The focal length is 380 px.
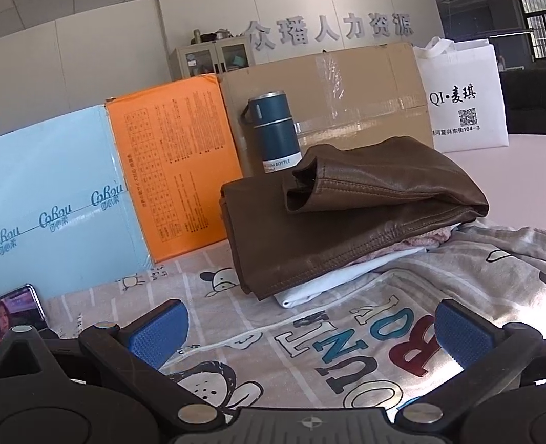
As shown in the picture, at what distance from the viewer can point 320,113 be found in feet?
2.238

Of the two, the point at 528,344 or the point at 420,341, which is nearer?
the point at 528,344

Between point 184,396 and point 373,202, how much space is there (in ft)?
0.956

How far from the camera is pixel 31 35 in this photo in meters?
3.128

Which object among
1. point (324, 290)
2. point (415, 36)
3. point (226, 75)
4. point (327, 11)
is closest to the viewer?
point (324, 290)

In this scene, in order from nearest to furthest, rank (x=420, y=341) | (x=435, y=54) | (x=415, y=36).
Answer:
(x=420, y=341) < (x=435, y=54) < (x=415, y=36)

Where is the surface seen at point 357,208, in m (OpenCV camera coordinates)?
(0.080, -0.012, 0.357)

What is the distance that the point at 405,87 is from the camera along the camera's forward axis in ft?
2.343

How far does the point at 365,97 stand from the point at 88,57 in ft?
12.475

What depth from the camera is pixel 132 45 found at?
11.919 feet

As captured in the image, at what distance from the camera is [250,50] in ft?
12.709

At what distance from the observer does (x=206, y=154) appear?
2.093ft

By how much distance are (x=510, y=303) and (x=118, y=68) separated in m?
4.197

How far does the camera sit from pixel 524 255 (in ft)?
0.874

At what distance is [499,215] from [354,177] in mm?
255

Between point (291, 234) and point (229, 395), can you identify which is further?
point (291, 234)

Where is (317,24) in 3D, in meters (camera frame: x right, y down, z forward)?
(0.531, -2.546, 4.457)

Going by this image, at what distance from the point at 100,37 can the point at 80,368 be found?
4.337 m

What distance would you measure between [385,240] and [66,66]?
4138 millimetres

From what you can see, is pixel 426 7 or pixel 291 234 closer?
pixel 291 234

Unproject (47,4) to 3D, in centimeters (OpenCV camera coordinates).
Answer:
(-224.7, -205.6, 279.5)

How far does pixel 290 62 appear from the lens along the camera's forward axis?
0.654 m

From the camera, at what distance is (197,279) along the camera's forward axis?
46.2 centimetres
